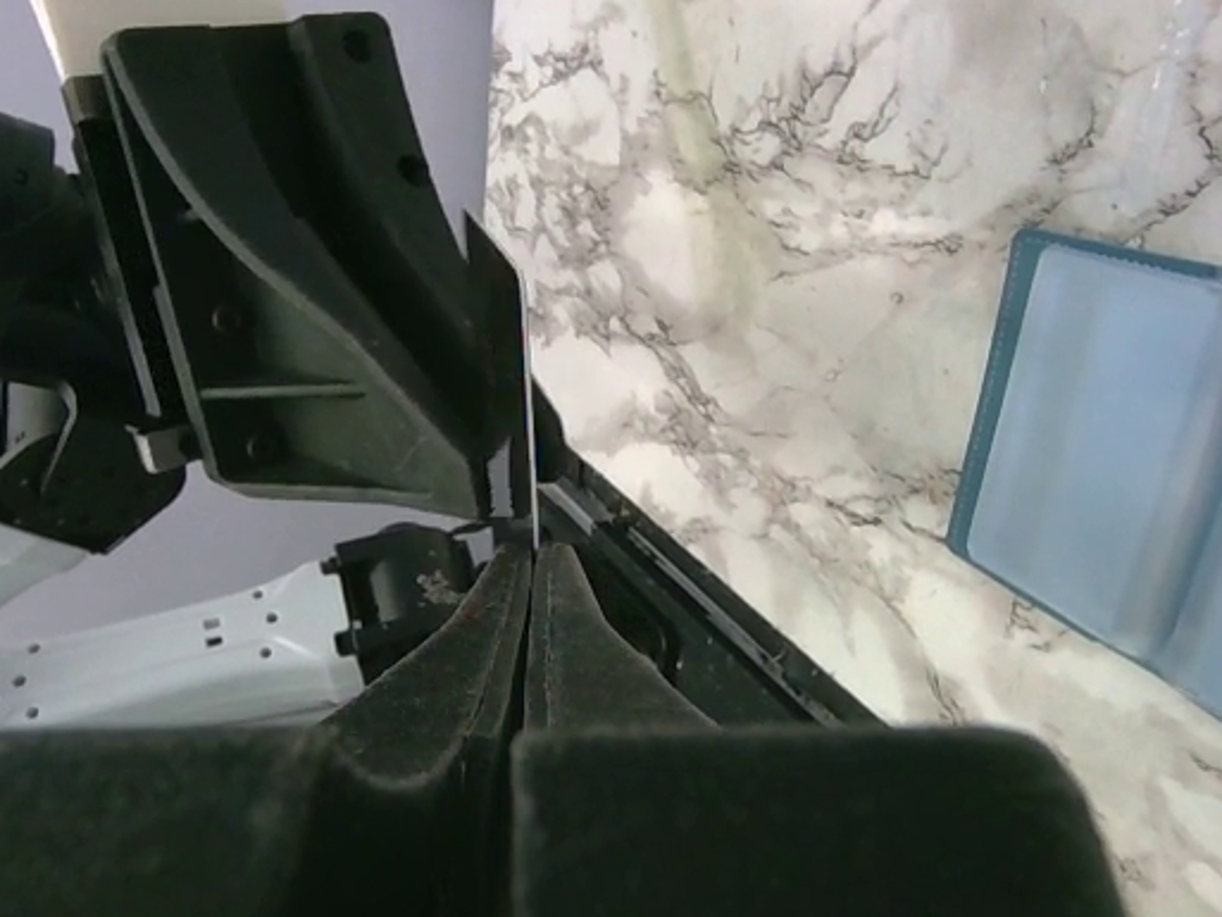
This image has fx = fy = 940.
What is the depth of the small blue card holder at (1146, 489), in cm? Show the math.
Real size: about 10.1 cm
Edge pixels: (1139, 663), (1218, 268)
Apparent size = sqrt((1218 - 1139)^2 + (663 - 268)^2) = 403 px
Depth = focal length * real size / apparent size = 940 * 10.1 / 403 = 23.6 cm
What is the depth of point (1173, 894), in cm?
24.3
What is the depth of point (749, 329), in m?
0.401
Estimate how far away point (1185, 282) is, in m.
0.225
